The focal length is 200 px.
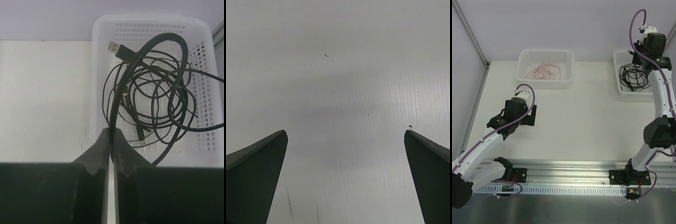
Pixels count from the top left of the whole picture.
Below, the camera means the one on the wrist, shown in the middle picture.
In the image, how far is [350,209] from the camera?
291 millimetres

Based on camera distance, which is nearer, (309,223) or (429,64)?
(429,64)

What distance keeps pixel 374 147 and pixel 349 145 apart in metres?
0.04

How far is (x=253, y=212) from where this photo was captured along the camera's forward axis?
0.331 ft

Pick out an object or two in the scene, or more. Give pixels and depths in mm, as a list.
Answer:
- bare table [346, 62]: 277 mm

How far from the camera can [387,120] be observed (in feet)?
0.90

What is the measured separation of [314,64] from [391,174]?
0.19 meters

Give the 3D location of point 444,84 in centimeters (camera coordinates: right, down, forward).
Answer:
(14.1, -3.6, 25.9)

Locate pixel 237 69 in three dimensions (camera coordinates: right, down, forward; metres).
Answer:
(-0.149, -0.062, 0.303)

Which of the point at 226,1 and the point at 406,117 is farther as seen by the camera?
the point at 226,1

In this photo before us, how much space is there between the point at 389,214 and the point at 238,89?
0.942ft

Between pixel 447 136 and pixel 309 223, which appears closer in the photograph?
pixel 447 136

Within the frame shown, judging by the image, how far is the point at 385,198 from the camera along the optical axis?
0.28 meters

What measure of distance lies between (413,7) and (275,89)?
0.723 ft

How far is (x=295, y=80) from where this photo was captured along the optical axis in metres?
0.29

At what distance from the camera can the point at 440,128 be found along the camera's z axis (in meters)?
0.26

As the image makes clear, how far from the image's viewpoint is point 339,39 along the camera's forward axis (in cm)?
27.7

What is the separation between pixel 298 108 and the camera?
29.2cm
